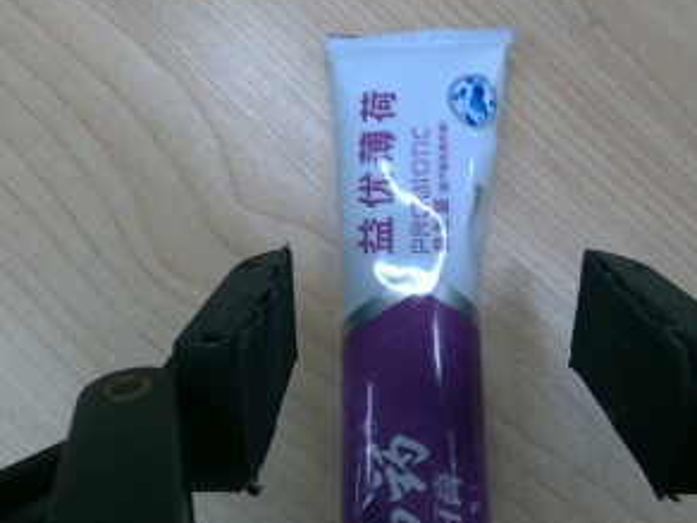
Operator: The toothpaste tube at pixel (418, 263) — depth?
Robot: 11.1 cm
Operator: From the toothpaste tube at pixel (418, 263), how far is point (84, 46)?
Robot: 10.6 cm
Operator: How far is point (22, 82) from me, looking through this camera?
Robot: 14.2 cm
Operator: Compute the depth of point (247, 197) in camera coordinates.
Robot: 13.5 cm
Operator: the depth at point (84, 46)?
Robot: 14.1 cm
